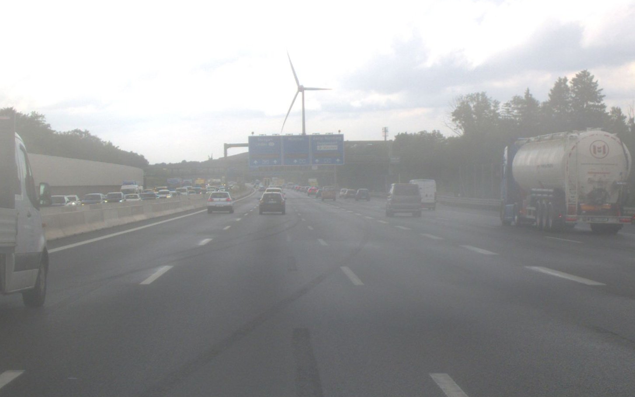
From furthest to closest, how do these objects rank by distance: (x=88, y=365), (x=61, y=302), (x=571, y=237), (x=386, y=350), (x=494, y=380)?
(x=571, y=237) > (x=61, y=302) > (x=386, y=350) > (x=88, y=365) > (x=494, y=380)

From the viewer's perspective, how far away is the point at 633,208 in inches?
2099

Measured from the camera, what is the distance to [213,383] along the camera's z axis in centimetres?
1177

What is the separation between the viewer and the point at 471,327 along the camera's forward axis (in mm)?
17092

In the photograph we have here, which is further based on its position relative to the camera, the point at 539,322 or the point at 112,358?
the point at 539,322

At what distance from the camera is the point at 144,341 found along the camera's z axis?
15.4m

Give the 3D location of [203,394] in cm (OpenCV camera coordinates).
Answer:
(-86, 147, 1126)

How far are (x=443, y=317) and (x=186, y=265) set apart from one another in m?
12.5

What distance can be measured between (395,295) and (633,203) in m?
33.1

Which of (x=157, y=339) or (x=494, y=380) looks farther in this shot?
(x=157, y=339)

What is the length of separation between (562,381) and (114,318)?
279 inches

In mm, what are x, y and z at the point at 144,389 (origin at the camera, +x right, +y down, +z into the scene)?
(-1340, 1470, 11584)

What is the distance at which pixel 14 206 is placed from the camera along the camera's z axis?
16.6 metres

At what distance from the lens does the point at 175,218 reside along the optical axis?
76566 millimetres

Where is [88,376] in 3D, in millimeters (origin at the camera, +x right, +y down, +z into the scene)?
(-1890, 1460, 12303)

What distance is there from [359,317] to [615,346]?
4.05 metres

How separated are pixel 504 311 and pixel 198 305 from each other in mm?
3976

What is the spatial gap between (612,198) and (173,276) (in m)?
29.8

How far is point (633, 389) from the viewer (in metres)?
11.8

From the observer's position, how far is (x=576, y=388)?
38.8 ft

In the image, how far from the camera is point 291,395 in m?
11.3

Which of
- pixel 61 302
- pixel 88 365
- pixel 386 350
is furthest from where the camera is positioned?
pixel 61 302

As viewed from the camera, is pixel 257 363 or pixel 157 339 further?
pixel 157 339
